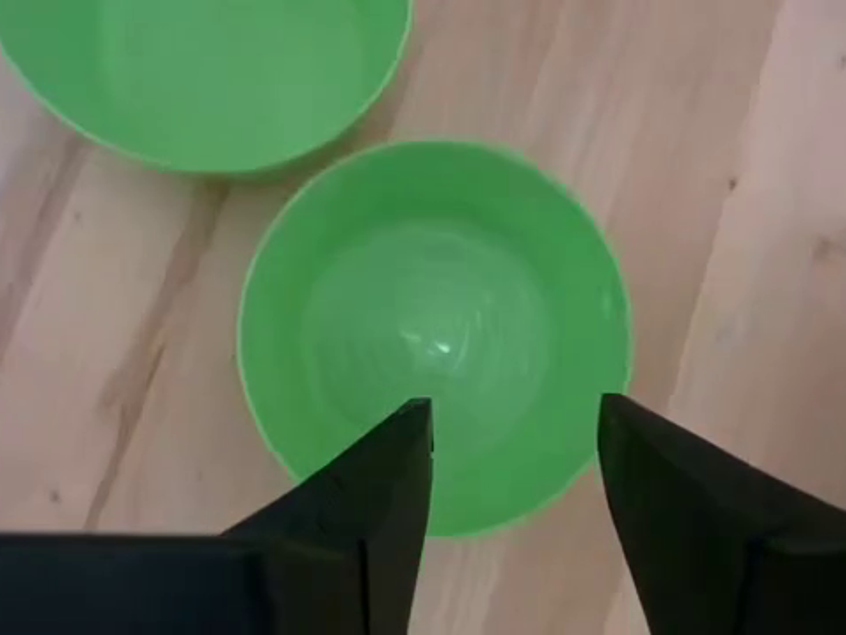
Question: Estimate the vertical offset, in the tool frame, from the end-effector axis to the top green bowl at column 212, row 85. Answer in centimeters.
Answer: Up 6.3 centimeters.

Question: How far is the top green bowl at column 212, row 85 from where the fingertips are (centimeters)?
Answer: 16.9 centimeters.

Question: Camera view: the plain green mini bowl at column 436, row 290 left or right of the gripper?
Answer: Left.

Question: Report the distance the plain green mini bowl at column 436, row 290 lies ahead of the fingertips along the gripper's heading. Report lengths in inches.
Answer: 4.1 inches.

